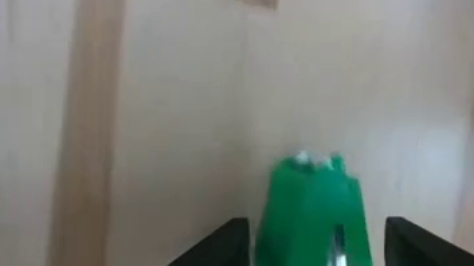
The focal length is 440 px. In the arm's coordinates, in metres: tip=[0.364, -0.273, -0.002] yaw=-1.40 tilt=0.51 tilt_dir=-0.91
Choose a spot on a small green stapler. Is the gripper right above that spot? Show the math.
Small green stapler: pixel (309, 235)
Going straight down, the gripper lands at: (319, 234)
Gap right in the picture ~ -0.005 m
Gap up in the picture ~ 0.001 m
Picture right, in the arm's axes = (cos(yaw), sin(yaw)) = (cos(-1.40), sin(-1.40)) = (0.170, -0.985)
Picture up, in the arm's axes = (-sin(yaw), cos(yaw)) = (0.985, 0.170)
Move = gap right * picture right + gap up * picture up = -0.005 * (0.170, -0.985) + 0.001 * (0.985, 0.170) = (0.000, 0.005) m
New position = tip + move = (0.364, -0.273) + (0.000, 0.005) = (0.364, -0.268) m
Length of the move = sqrt(0.000**2 + 0.005**2) = 0.005 m
Lined up (within 0.02 m)? 0.005 < 0.02, so yes
